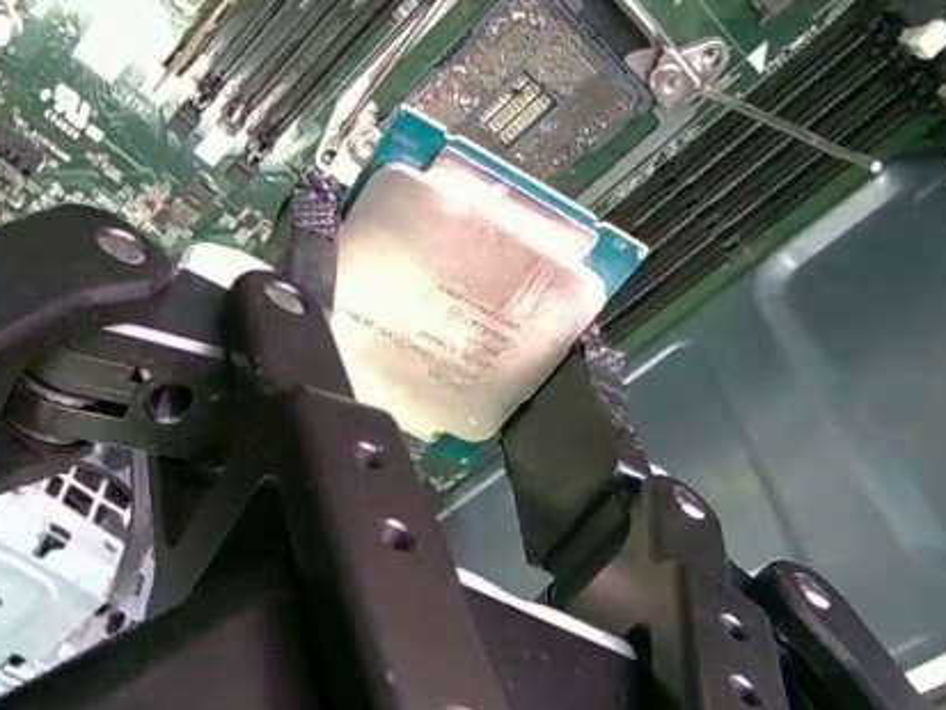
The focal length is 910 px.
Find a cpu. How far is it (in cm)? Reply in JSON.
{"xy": [477, 296], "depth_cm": 14.2}
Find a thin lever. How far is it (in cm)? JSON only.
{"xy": [789, 129], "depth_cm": 25.6}
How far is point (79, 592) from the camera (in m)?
0.260
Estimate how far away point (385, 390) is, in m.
0.153
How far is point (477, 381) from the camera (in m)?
0.152
